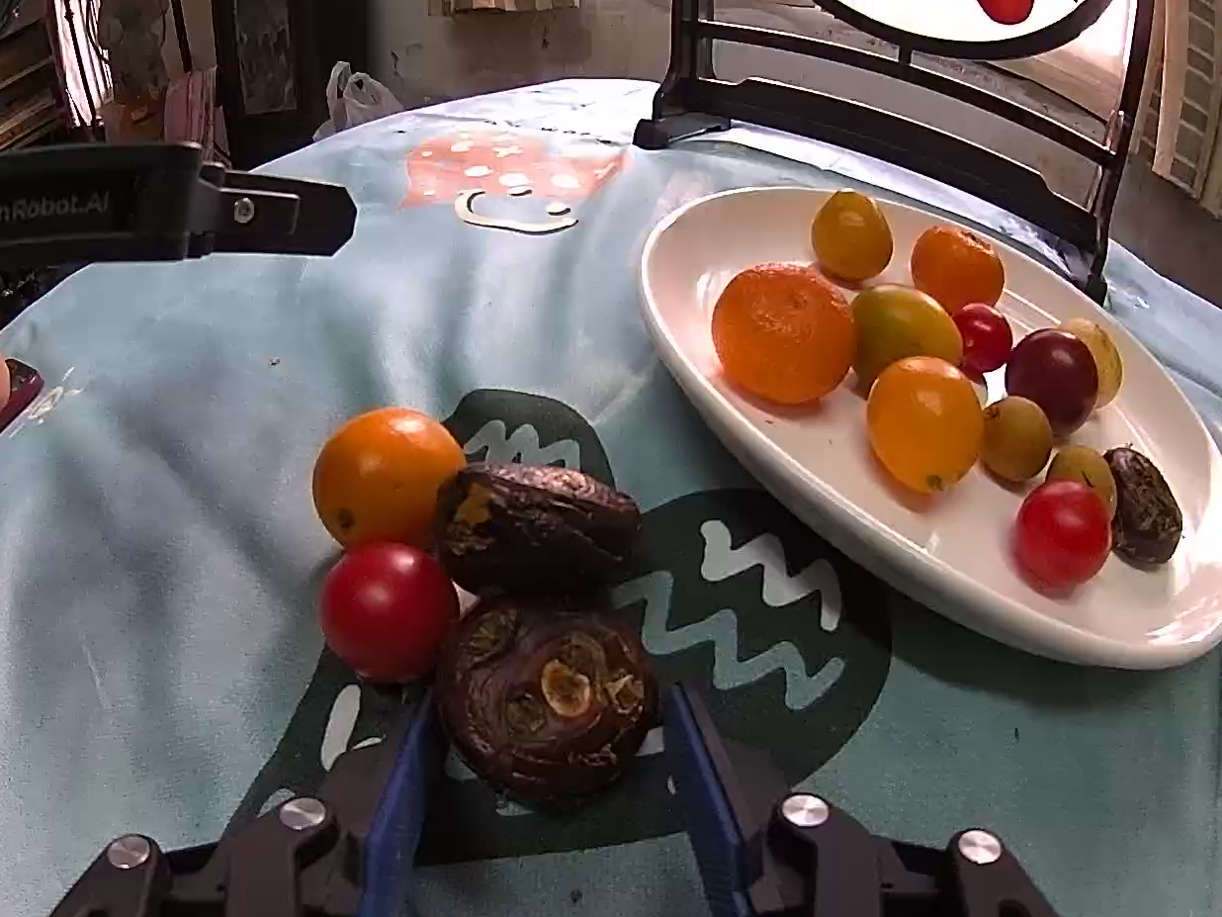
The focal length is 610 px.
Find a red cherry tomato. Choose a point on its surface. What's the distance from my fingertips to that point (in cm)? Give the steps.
Where the fingertips would meet: pixel (560, 710), depth ≈ 12.9 cm
Red cherry tomato: pixel (390, 604), depth ≈ 12.0 cm
Forward = object depth - fingertip depth = 12.0 - 12.9 = -0.9 cm
Right of the fingertips ≈ -3.5 cm
Down from the fingertips ≈ -2.4 cm
Distance = √(forward² + right² + down²) = √((-0.9)² + (-3.5)² + (-2.4)²) = 4.3 cm
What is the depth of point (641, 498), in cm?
16.2
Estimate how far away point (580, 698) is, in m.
0.109
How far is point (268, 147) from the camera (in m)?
1.317
